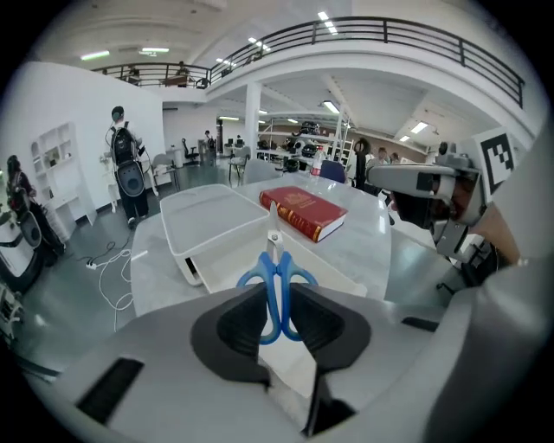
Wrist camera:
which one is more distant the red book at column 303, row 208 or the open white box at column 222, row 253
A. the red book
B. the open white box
A
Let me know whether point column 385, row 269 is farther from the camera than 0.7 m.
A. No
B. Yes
A
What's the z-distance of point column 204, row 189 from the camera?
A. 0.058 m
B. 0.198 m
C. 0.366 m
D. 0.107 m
C
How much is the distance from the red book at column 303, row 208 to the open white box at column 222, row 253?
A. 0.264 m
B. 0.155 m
A
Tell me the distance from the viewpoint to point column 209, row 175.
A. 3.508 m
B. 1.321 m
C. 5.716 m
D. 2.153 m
A
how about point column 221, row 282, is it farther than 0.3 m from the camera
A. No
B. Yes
A
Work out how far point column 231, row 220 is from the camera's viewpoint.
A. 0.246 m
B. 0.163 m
A
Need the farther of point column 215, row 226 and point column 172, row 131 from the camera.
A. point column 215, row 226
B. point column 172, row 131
B
